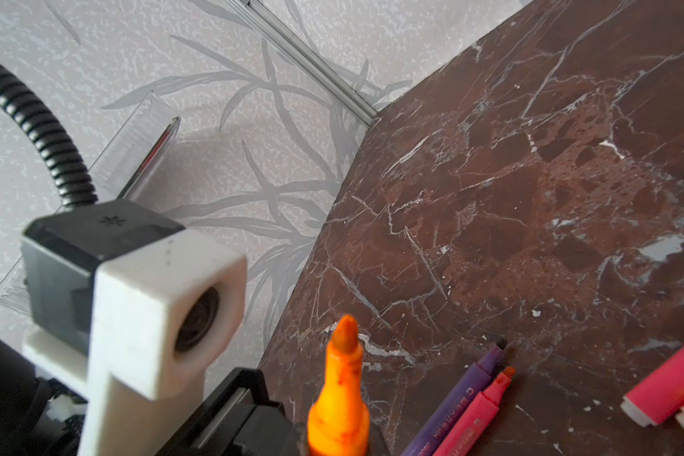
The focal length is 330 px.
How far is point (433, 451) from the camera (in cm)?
24.1
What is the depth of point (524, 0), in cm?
48.2
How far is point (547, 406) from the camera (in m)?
0.204
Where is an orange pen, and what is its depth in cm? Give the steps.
Position in the image: (338, 419)
Opposite edges: (307, 427), (368, 427)
Span in pixels = 368 - 307 = 61 px
True span ≈ 1.4 cm
Distance = focal length * true span / span in pixels = 330 * 1.4 / 61 = 7.6 cm
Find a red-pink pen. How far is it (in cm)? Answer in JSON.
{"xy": [481, 411], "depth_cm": 22.4}
